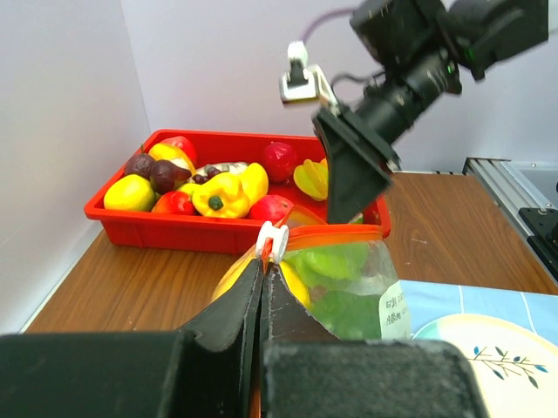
- Is the spot at pixel column 504, row 318 more than 0.3 metres from where the picture was taken?
- Yes
- Roughly how far is the spot at pixel column 165, row 165 from the spot at pixel column 275, row 125 in the actual scene? Roughly is fine.
- 0.33 metres
- Which is closer to where the photo was taken from, the spot at pixel column 275, row 16 or the spot at pixel column 275, row 125?
- The spot at pixel column 275, row 16
- Can you tell if the spot at pixel column 528, row 132 is more than 0.4 metres away from the camera?
- Yes
- What's the range from the camera to the spot at pixel column 165, row 165? Roughly is fine.
- 0.50 metres
- How much further from the camera does the spot at pixel column 162, row 244 appear to be than the spot at pixel column 115, row 306? Roughly is fine.
- 0.07 metres
